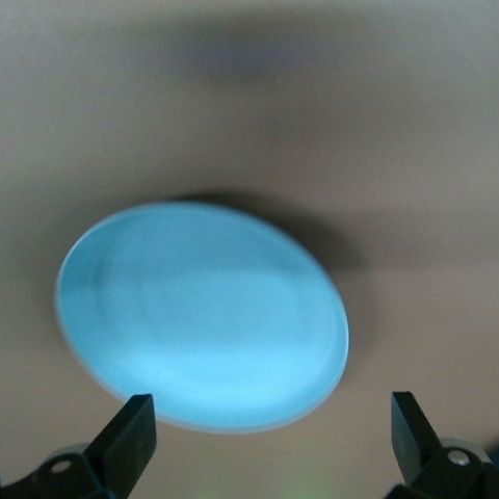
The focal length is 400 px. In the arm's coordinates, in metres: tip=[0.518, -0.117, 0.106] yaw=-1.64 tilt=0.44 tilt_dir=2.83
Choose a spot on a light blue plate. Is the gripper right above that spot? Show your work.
Light blue plate: pixel (190, 306)
Going straight down, the gripper lands at: (300, 262)
Gap right in the picture ≈ -0.079 m
Gap up in the picture ≈ -0.046 m
Picture right, in the arm's axes = (cos(yaw), sin(yaw)) = (cos(-1.64), sin(-1.64)) = (-0.069, -0.998)
Picture up, in the arm's axes = (-sin(yaw), cos(yaw)) = (0.998, -0.069)
Move = gap right × picture right + gap up × picture up = -0.079 × (-0.069, -0.998) + (-0.046) × (0.998, -0.069) = (-0.040, 0.082) m
Goal = tip + move = (0.518, -0.117) + (-0.040, 0.082) = (0.478, -0.035) m
Length of the move = √((-0.040)² + 0.082²) = 0.091 m
Lined up (within 0.02 m)? 0.091 ≥ 0.02, so no
